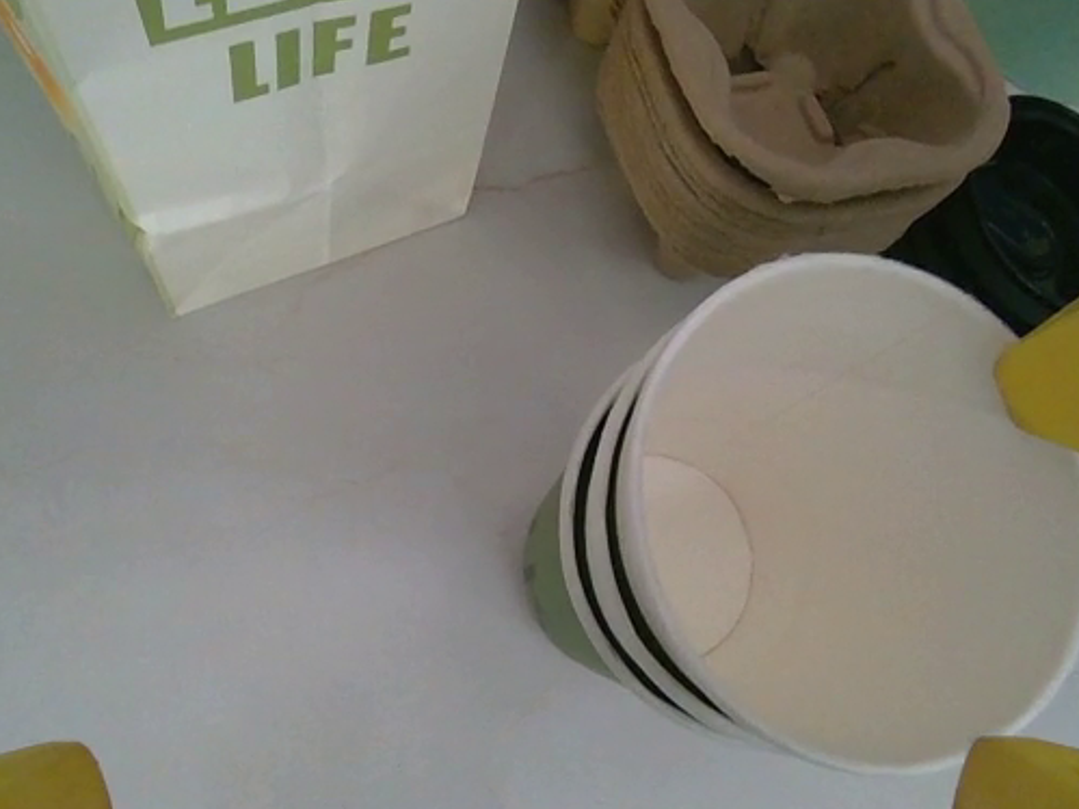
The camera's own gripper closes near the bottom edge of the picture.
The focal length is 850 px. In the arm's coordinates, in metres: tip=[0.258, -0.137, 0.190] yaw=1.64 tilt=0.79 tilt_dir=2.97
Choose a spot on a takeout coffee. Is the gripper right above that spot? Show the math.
Takeout coffee: at (1045, 197)
Going straight down, the gripper lands at: (395, 760)
Gap right in the image ≈ 0.236 m
Gap up in the image ≈ 0.201 m
Image right, in the arm's axes = (cos(yaw), sin(yaw)) = (cos(1.64), sin(1.64)) = (-0.069, 0.998)
Image up, in the arm's axes = (-sin(yaw), cos(yaw)) = (-0.998, -0.069)
Move = gap right * image right + gap up * image up = 0.236 * (-0.069, 0.998) + 0.201 * (-0.998, -0.069) = (-0.217, 0.222) m
Target = tip + move = (0.258, -0.137) + (-0.217, 0.222) = (0.041, 0.085) m
Distance to move = sqrt((-0.217)^2 + 0.222^2) = 0.310 m
Lined up (within 0.02 m)? 0.310 >= 0.02, so no
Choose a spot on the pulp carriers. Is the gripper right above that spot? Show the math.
Pulp carriers: at (796, 81)
Going straight down, the gripper lands at: (395, 760)
Gap right in the image ≈ 0.126 m
Gap up in the image ≈ 0.224 m
Image right, in the arm's axes = (cos(yaw), sin(yaw)) = (cos(1.64), sin(1.64)) = (-0.069, 0.998)
Image up, in the arm's axes = (-sin(yaw), cos(yaw)) = (-0.998, -0.069)
Move = gap right * image right + gap up * image up = 0.126 * (-0.069, 0.998) + 0.224 * (-0.998, -0.069) = (-0.232, 0.110) m
Target = tip + move = (0.258, -0.137) + (-0.232, 0.110) = (0.026, -0.027) m
Distance to move = sqrt((-0.232)^2 + 0.110^2) = 0.257 m
Lined up (within 0.02 m)? 0.257 >= 0.02, so no
